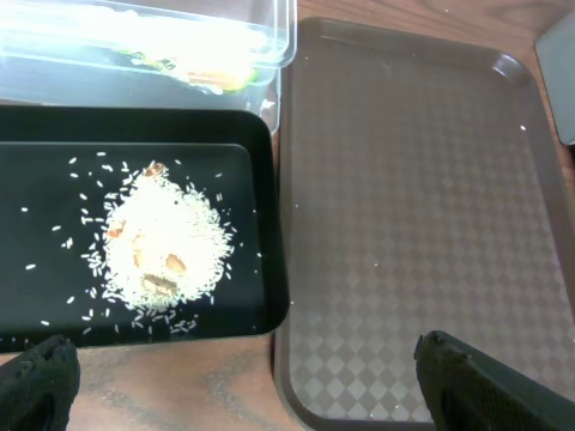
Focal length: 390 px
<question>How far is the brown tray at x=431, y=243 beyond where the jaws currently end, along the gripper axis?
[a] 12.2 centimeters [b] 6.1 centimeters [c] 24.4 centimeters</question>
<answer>c</answer>
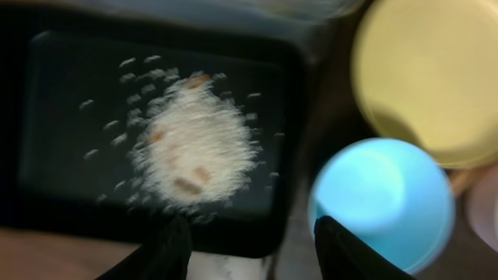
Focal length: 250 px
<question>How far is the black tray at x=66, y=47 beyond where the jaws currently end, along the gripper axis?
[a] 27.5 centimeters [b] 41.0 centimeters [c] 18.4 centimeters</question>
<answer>c</answer>
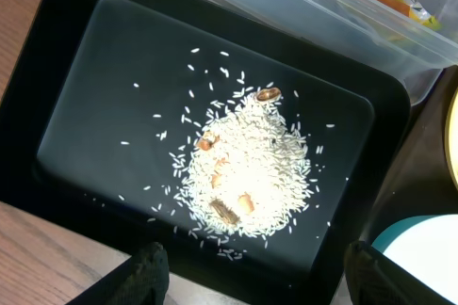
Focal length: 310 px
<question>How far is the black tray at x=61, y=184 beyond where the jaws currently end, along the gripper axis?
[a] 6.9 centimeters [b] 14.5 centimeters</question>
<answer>b</answer>
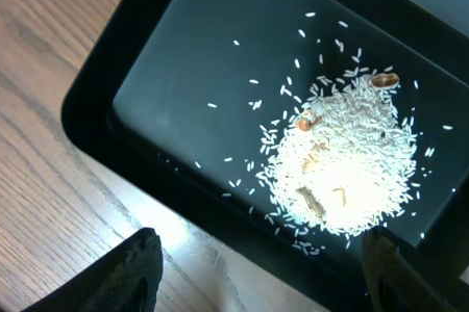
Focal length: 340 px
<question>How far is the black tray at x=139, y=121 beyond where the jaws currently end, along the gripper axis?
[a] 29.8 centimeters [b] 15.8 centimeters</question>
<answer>b</answer>
